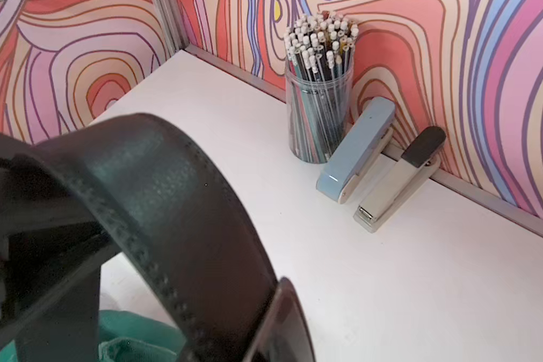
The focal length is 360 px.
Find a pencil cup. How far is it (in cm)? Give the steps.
Pixel: (315, 100)
Edges: (288, 116), (346, 115)
Apparent size = sqrt((346 - 288)**2 + (116 - 115)**2) = 58 px
True size ~ 7.8 cm
Depth = focal length * true size / apparent size = 360 * 7.8 / 58 = 48.4 cm
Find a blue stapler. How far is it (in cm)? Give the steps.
Pixel: (369, 135)
Edges: (328, 196), (392, 101)
Apparent size = sqrt((392 - 328)**2 + (196 - 101)**2) = 115 px
True size ~ 15.5 cm
Depth = focal length * true size / apparent size = 360 * 15.5 / 115 = 48.5 cm
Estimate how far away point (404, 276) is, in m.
0.429
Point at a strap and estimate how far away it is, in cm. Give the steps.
Pixel: (129, 164)
Edges: (83, 129), (258, 323)
Apparent size = sqrt((258 - 83)**2 + (323 - 129)**2) = 261 px
True size ~ 6.9 cm
Depth = focal length * true size / apparent size = 360 * 6.9 / 261 = 9.5 cm
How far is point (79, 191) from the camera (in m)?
0.086
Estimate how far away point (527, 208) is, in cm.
46.8
